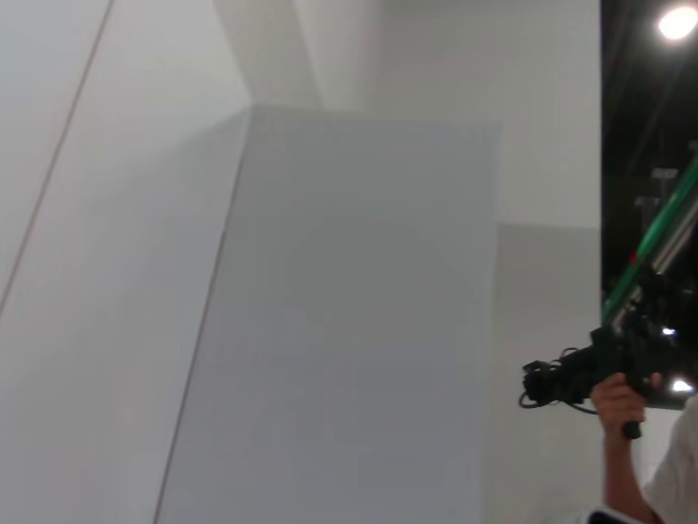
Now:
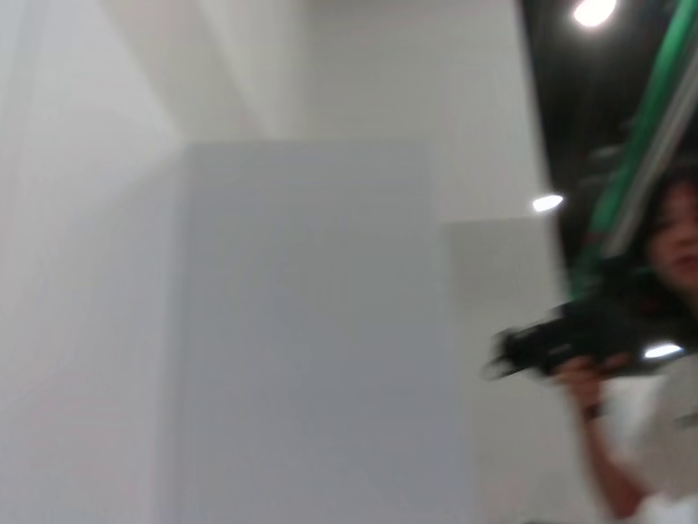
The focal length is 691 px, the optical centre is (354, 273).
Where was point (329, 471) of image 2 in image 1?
[322, 444]
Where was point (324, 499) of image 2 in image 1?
[314, 472]
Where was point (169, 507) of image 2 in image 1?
[155, 457]
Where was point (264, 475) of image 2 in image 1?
[255, 439]
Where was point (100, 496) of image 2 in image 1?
[88, 430]
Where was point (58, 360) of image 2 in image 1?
[65, 282]
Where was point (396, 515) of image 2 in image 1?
[385, 499]
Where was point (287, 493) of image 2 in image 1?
[276, 461]
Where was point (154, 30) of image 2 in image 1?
out of view
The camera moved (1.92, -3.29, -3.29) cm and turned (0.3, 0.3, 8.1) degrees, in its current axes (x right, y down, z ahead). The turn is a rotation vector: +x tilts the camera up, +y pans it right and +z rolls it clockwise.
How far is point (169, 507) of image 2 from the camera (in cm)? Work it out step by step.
Same point in image 1: (155, 457)
Lens distortion: small
Without the rotation = (155, 457) rotated by (-0.3, -0.3, -8.1) degrees = (179, 488)
Parallax in y = 488 − 507 = -19 px
Pixels from centre = 488 − 273 = 215 px
Depth = (focal length × move down − pixels from centre × move ahead) / parallax = (691 × (-3.29) − 215 × (-3.29)) / (-19) = (-2273.39 − (-707.35)) / (-19) = -1566.04 / (-19) = 82.4 cm
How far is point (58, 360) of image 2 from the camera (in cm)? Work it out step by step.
Same point in image 1: (65, 282)
Lens distortion: small
Without the rotation = (65, 282) rotated by (-0.3, -0.3, -8.1) degrees = (65, 327)
Parallax in y = 327 − 360 = -33 px
Pixels from centre = 327 − 273 = 54 px
Depth = (focal length × move down − pixels from centre × move ahead) / parallax = (691 × (-3.29) − 54 × (-3.29)) / (-33) = (-2273.39 − (-177.66)) / (-33) = -2095.73 / (-33) = 63.5 cm
